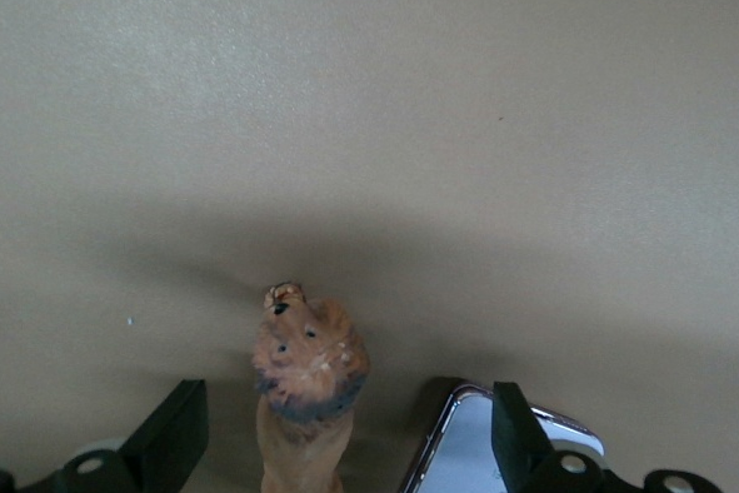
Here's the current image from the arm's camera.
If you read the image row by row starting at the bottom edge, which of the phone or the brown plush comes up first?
the phone
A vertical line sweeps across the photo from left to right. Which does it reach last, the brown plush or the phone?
the phone
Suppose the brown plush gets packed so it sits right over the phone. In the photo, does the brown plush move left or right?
right
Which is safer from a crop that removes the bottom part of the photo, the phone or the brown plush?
the brown plush
